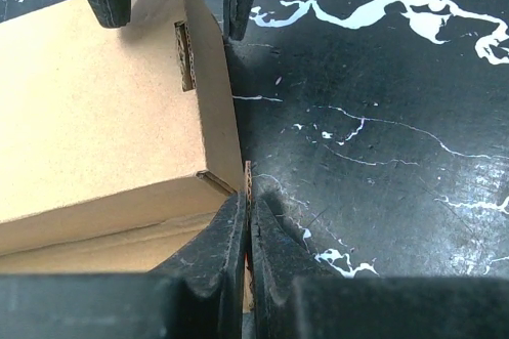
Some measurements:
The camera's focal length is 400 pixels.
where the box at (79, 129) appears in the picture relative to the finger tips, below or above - above
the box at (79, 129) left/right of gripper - left
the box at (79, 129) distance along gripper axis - 21 mm
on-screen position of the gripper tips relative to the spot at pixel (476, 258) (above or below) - above
